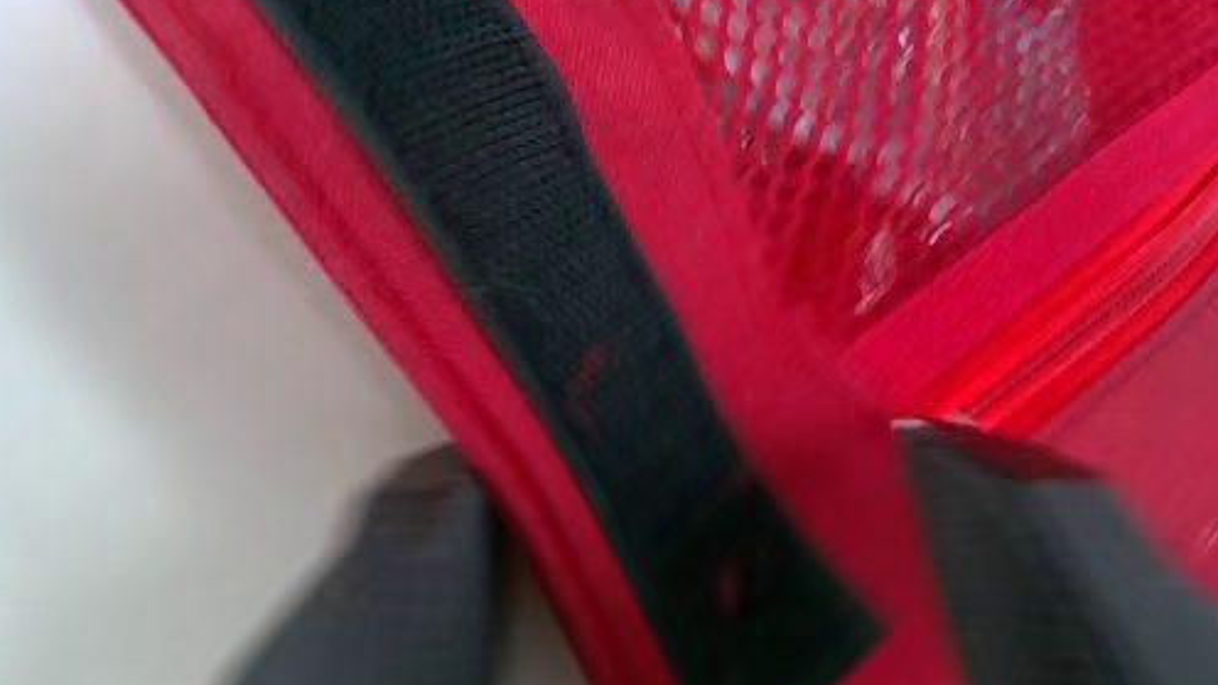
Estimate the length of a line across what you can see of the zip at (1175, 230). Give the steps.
True size: about 1.2 cm
Edges: (1156, 207), (1210, 274)
Apparent size = sqrt((1210 - 1156)^2 + (274 - 207)^2) = 86 px
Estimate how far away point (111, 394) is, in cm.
8.8
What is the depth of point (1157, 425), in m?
0.123
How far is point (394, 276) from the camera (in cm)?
8.2
